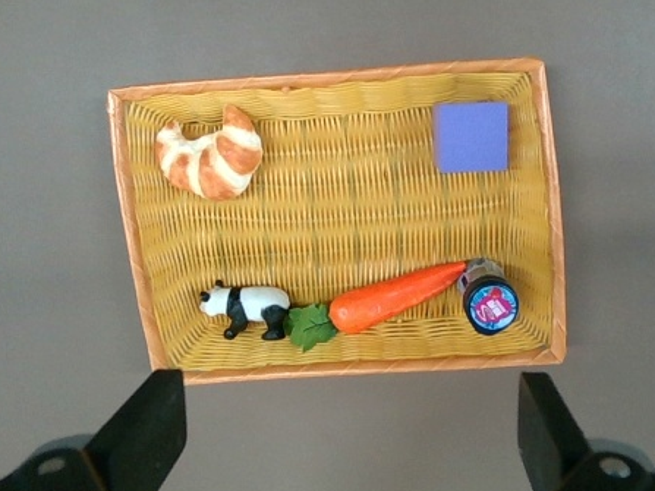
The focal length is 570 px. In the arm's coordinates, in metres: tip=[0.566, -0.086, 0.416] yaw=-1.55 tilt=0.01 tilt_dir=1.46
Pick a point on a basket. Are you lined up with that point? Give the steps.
Basket: at (348, 207)
Where the gripper would land: (383, 217)
Offset right in the image ≈ -0.036 m
Offset up in the image ≈ 0.011 m
Image right, in the arm's axes = (cos(yaw), sin(yaw)) = (cos(-1.55), sin(-1.55)) = (0.021, -1.000)
Image up, in the arm's axes = (-sin(yaw), cos(yaw)) = (1.000, 0.021)
Move = offset right × image right + offset up × image up = -0.036 × (0.021, -1.000) + 0.011 × (1.000, 0.021) = (0.010, 0.036) m
Goal = tip + move = (0.566, -0.086) + (0.010, 0.036) = (0.576, -0.050) m
Length of the move = √(0.010² + 0.036²) = 0.037 m
Lined up (within 0.02 m)? 0.037 ≥ 0.02, so no
